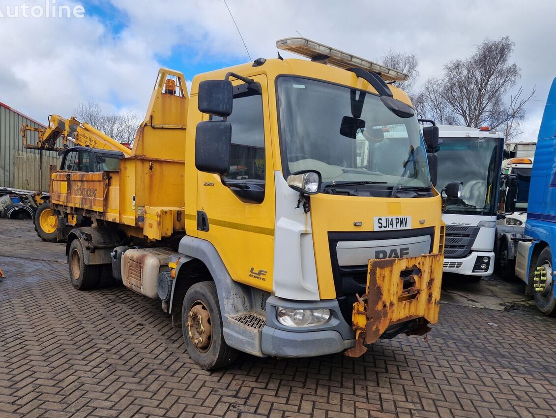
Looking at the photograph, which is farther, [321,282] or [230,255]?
[230,255]

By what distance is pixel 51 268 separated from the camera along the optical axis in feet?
27.3

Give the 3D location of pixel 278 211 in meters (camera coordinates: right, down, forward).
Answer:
(0.00, 0.02, 2.99)

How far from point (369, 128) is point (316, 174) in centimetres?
104

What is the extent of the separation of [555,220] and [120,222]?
6.31 metres

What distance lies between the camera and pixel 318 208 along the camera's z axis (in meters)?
2.89

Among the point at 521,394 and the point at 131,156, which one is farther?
the point at 131,156

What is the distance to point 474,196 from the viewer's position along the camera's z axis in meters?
7.43

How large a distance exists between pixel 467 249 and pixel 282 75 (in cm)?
550

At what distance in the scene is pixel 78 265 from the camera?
6.66 m

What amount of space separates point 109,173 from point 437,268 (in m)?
4.48

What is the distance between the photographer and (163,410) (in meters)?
3.11

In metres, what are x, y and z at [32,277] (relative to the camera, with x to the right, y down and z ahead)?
(-4.74, 1.32, 7.48)

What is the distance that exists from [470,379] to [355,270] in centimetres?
192

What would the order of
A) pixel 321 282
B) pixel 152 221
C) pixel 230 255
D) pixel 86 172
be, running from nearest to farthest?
pixel 321 282
pixel 230 255
pixel 152 221
pixel 86 172

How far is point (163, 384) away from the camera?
139 inches

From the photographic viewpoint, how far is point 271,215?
3.04 metres

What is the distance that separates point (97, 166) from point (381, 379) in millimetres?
7255

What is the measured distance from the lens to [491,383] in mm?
3834

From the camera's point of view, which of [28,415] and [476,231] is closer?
[28,415]

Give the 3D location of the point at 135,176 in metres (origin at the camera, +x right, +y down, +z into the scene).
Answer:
(-1.78, -0.41, 4.92)

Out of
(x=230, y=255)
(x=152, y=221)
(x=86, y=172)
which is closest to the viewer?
(x=230, y=255)

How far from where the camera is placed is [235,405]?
10.5 ft
